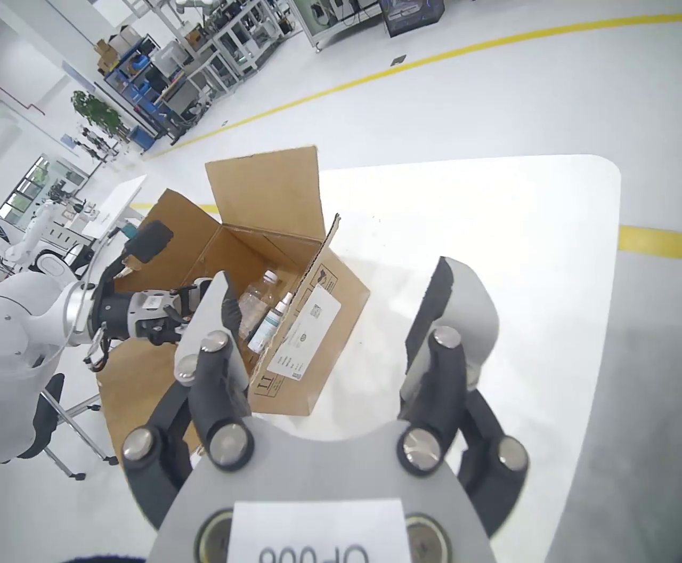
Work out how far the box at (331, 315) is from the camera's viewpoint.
approx. 38.7 centimetres

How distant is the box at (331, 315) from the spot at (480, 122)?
approx. 150.3 centimetres

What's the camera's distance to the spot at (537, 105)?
approx. 116.8 centimetres

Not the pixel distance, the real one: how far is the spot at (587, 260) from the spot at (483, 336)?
approx. 36.9 centimetres

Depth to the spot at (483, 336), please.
approx. 8.0 centimetres

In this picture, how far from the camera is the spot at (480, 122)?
approx. 130.6 centimetres

